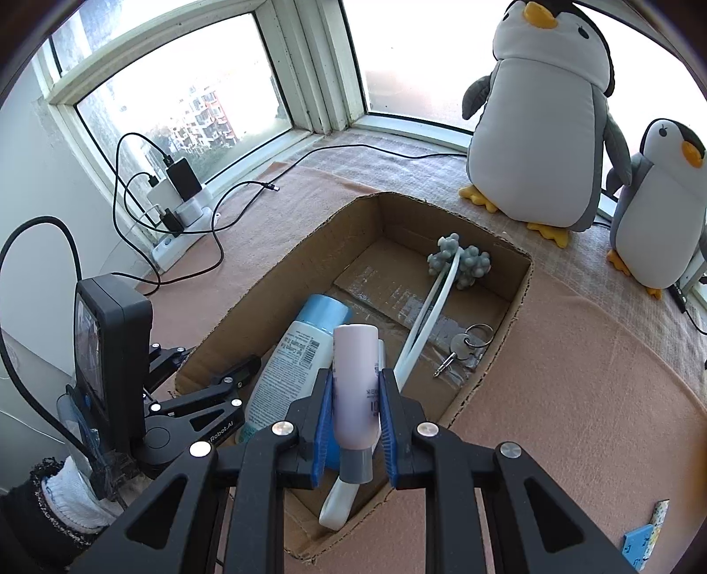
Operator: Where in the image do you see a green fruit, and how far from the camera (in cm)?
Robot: No green fruit in view
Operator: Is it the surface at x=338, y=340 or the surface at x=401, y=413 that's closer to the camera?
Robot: The surface at x=401, y=413
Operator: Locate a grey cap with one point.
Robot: x=356, y=466
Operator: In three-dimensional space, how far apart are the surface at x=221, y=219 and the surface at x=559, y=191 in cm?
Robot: 47.4cm
